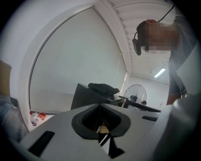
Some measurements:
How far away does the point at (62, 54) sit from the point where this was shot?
15.7 inches.
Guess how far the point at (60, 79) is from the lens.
17.5 inches.
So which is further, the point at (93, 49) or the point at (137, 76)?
The point at (137, 76).
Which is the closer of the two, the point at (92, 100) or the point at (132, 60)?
The point at (92, 100).
